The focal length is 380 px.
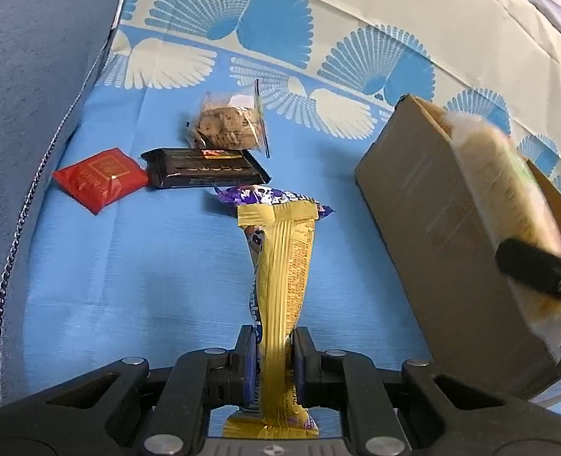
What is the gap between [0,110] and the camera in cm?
13.8

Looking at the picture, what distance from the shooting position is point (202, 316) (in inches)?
9.53

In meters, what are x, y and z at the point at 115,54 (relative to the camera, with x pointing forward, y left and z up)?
(0.482, 0.245, 0.262)

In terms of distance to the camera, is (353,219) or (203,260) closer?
(203,260)

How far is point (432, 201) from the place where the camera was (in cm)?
34.0

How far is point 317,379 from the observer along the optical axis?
9.8cm

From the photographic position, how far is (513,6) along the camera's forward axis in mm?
636

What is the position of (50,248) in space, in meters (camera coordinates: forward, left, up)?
(0.230, 0.162, -0.013)

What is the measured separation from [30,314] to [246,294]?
15.3cm

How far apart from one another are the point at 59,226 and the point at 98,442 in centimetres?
23.5

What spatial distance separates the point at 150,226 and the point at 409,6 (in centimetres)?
62.6

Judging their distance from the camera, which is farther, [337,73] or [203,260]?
[337,73]

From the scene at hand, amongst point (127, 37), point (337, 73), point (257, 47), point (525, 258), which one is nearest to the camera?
point (525, 258)

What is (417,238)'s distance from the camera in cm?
35.3

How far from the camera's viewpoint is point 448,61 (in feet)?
2.226

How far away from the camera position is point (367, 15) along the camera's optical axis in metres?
0.588

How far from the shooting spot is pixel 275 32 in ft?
1.853

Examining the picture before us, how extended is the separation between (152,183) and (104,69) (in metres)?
0.263

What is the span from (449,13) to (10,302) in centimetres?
82.0

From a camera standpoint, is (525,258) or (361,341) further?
(361,341)

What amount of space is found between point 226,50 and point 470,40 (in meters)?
0.517

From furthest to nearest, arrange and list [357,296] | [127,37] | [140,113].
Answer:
[127,37] > [140,113] > [357,296]

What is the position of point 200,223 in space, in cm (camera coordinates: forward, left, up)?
(30.7, 6.6, 0.4)
